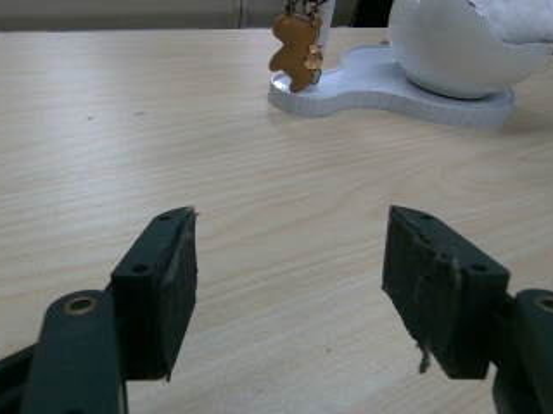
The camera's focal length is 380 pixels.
proximity winner the bear charm near (296, 47) vs the surface at (35, 247): the surface at (35, 247)
the surface at (372, 38) camera range: 52 centimetres
distance the surface at (279, 387) to the bear charm near (296, 47): 23 centimetres
the surface at (279, 387) depth value: 13 centimetres
measured depth of the surface at (239, 19): 157 centimetres
farther-by the surface at (268, 175) vs the surface at (327, 285): 6 centimetres
the surface at (287, 45) z distance from camera: 27 centimetres
spatial distance the surface at (372, 38) to the surface at (268, 175): 39 centimetres
